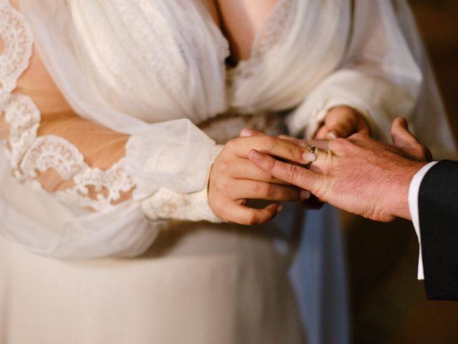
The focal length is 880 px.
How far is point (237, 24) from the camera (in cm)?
106.2
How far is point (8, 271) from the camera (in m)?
1.109
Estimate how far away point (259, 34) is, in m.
1.054
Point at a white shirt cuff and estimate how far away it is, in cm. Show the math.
Location: (414, 208)
Edge pixels: (417, 277), (424, 165)
Apparent span = √((424 − 417)² + (277 − 165)²) = 112 px
Real span ≈ 10.8 cm
Depth = focal length × real span ÷ apparent span = 880 × 10.8 ÷ 112 = 84.9 cm
